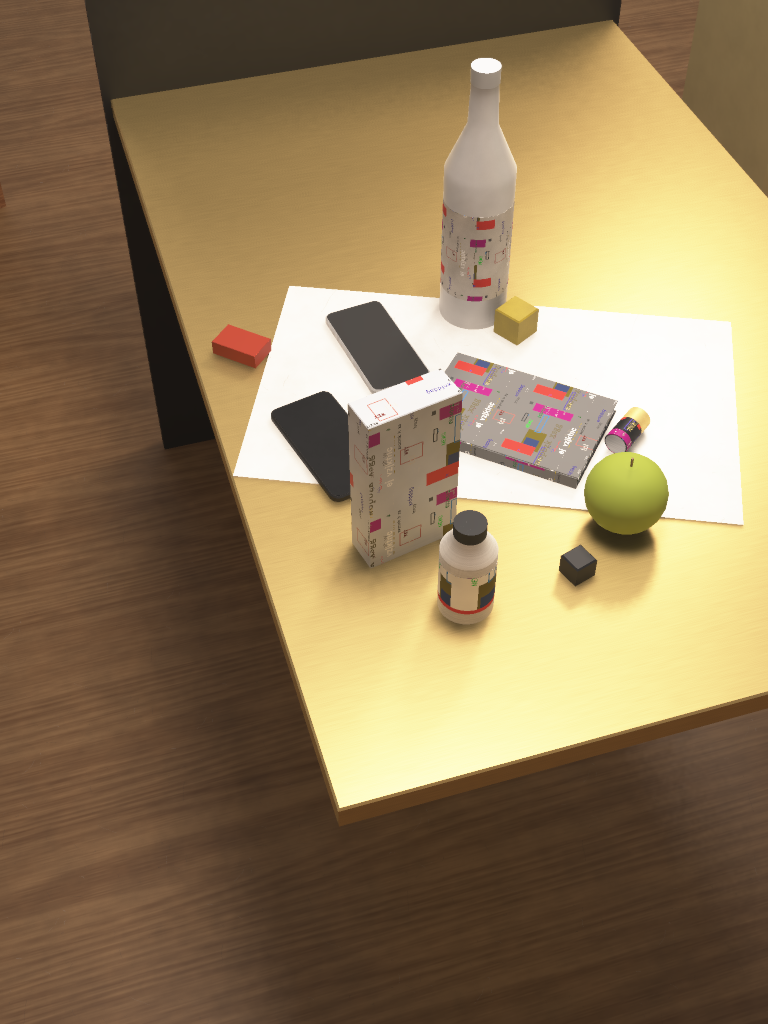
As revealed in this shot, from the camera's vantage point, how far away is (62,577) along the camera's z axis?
213.9cm

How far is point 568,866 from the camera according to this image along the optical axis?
1.792 m

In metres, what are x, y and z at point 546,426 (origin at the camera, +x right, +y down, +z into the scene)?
(0.167, -0.088, 1.370)

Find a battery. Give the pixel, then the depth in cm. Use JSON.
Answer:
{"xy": [627, 430], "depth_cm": 135.1}

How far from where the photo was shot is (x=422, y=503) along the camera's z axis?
1235mm

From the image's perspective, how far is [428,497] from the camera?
4.049ft

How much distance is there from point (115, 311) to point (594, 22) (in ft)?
3.583

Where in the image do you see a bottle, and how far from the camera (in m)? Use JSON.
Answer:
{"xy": [477, 209], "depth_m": 1.381}

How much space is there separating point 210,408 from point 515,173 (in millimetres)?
403

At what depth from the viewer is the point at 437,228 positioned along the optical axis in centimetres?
163.3

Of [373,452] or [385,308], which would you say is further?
[385,308]

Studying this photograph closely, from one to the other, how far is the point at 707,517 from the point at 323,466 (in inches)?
15.09

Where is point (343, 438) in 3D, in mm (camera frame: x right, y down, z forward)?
(-42, -76, 1369)

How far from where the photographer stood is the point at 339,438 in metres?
1.369

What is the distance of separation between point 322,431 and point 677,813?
0.833 meters

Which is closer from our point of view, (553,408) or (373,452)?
(373,452)

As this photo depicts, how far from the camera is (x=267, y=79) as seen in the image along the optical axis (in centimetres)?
187.4

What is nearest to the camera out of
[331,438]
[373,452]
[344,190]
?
[373,452]

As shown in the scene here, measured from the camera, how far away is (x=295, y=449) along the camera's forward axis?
1.361 meters
